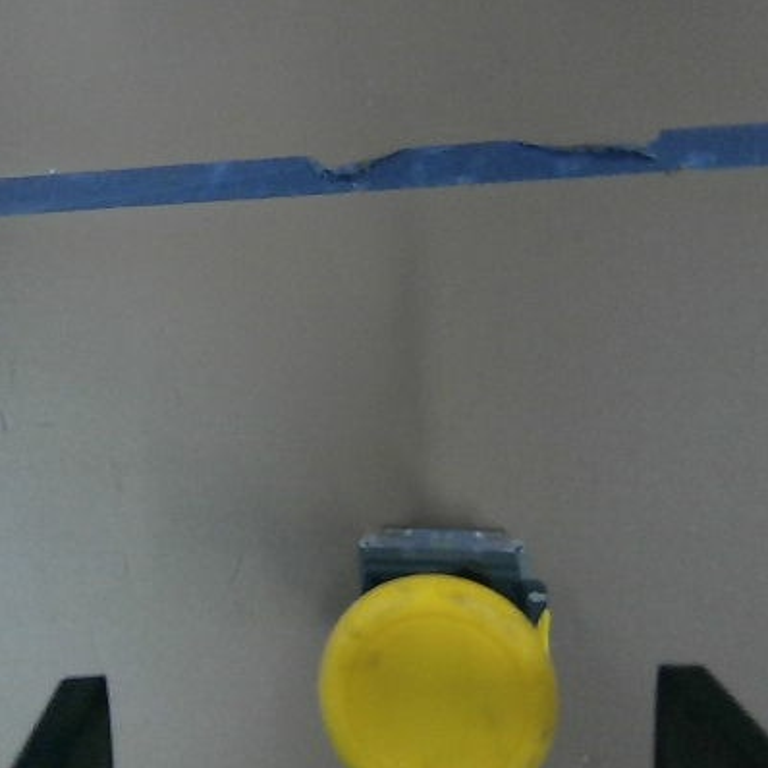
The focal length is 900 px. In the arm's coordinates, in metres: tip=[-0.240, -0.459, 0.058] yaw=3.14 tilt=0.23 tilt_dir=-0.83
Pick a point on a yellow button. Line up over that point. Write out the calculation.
Yellow button: at (437, 657)
Spot straight below the gripper: (388, 663)
Offset right in the image ≈ 0.010 m
Offset up in the image ≈ 0.001 m
Image right, in the arm's axes = (cos(yaw), sin(yaw)) = (cos(3.14), sin(3.14)) = (-1.000, 0.002)
Image up, in the arm's axes = (-sin(yaw), cos(yaw)) = (-0.002, -1.000)
Move = offset right × image right + offset up × image up = 0.010 × (-1.000, 0.002) + 0.001 × (-0.002, -1.000) = (-0.010, -0.001) m
New position = tip + move = (-0.240, -0.459) + (-0.010, -0.001) = (-0.250, -0.460) m
Distance to move = √((-0.010)² + (-0.001)²) = 0.010 m
Lined up before the move (within 0.02 m)? 0.010 < 0.02, so yes
